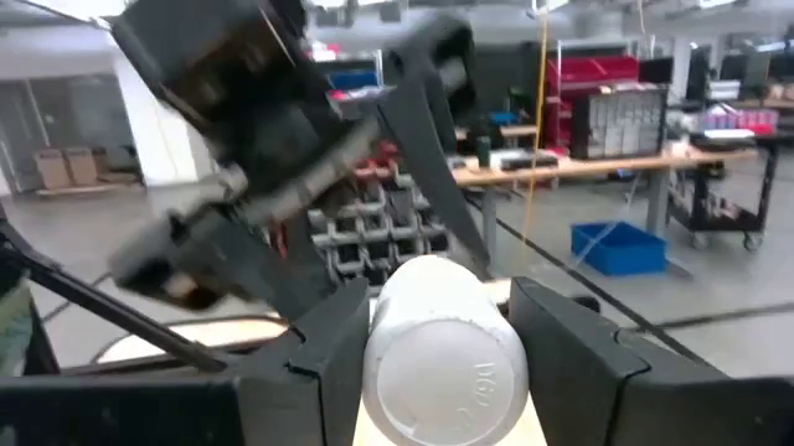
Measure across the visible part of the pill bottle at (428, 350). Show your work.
True size ≈ 3.5 cm
Edges: (365, 350), (524, 350)
Size in pixels = 524 - 365 = 159 px
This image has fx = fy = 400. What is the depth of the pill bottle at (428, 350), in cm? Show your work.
Depth = focal length * true size / size in pixels = 400 * 3.5 / 159 = 8.8 cm
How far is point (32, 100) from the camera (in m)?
5.15
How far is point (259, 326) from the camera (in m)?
0.69
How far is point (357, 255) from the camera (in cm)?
227.0
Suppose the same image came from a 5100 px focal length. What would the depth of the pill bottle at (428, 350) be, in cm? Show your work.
Depth = focal length * true size / size in pixels = 5100 * 3.5 / 159 = 112.3 cm
